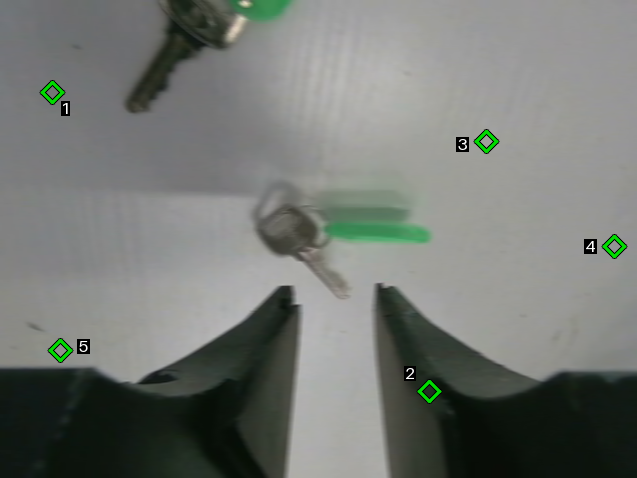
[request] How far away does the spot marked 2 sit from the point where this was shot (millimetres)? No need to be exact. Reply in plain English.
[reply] The spot marked 2 lies at roughly 67 mm from the camera.
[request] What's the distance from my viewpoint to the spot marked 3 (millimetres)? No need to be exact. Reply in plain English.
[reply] The spot marked 3 has a depth from the camera of 194 mm.
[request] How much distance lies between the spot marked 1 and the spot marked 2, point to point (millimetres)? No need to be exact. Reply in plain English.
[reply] A string stretched from the spot marked 1 to the spot marked 2 would measure 145 mm.
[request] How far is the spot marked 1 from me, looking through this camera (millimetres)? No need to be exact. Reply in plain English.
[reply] Measured from the camera, the spot marked 1 is 142 mm away.
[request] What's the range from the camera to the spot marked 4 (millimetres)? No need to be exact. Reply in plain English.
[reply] The camera sees the spot marked 4 at a depth of 259 mm.
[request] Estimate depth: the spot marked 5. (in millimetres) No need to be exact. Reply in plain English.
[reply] From the lens, the spot marked 5 is about 192 mm away.
